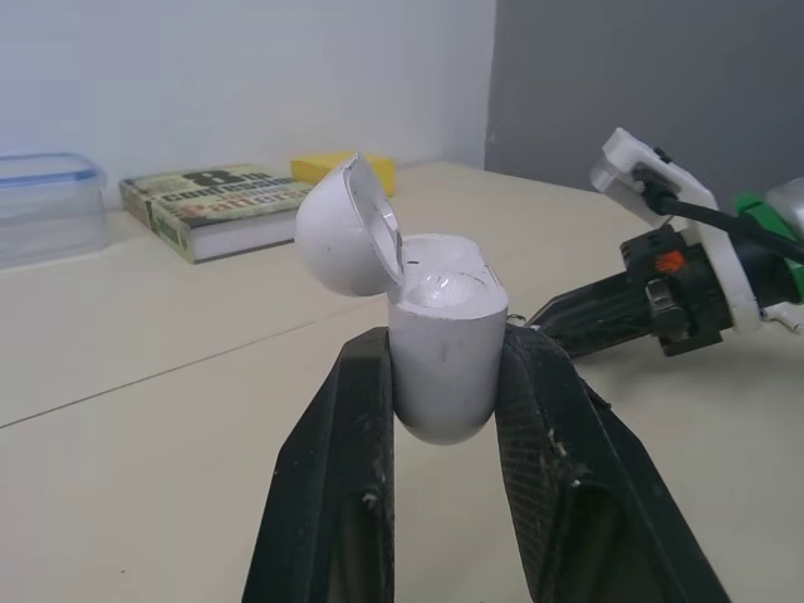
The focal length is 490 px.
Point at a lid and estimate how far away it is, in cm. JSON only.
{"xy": [347, 231], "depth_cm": 7.5}
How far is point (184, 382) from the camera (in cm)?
25.9
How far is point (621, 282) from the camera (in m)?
0.252
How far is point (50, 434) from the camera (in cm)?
22.1
